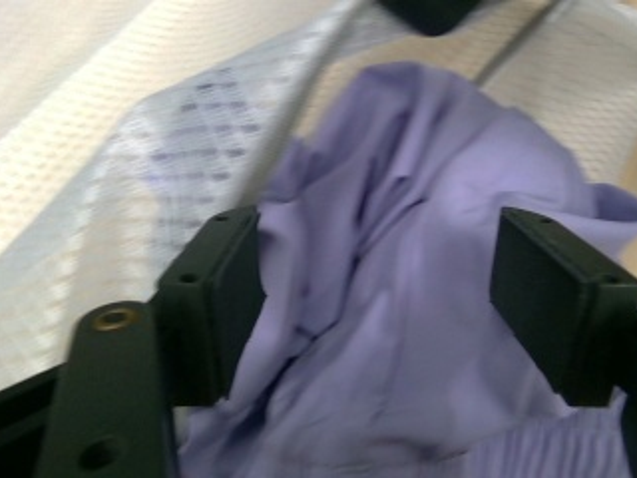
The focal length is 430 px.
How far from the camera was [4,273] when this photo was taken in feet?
0.651

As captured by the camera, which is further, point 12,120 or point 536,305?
point 12,120

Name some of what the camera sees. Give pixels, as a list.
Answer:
- lilac cloth (405,247)

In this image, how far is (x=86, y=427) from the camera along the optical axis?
5.2cm

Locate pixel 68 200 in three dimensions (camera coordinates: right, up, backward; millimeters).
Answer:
(-116, 18, -210)

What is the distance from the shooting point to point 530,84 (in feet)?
0.784

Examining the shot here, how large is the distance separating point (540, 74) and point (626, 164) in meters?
0.070

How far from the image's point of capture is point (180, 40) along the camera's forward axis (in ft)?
0.838

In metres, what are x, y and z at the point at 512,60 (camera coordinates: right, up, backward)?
(0.114, 0.105, -0.246)

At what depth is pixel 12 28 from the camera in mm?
258

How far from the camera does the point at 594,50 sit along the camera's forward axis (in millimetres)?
249

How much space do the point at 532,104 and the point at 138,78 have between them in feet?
0.720

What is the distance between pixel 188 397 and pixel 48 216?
6.81 inches

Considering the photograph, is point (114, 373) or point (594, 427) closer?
point (114, 373)

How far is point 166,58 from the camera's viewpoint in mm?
250

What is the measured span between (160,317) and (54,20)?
265 mm

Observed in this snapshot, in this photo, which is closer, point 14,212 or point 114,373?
point 114,373

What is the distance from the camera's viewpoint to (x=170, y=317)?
7.4 cm
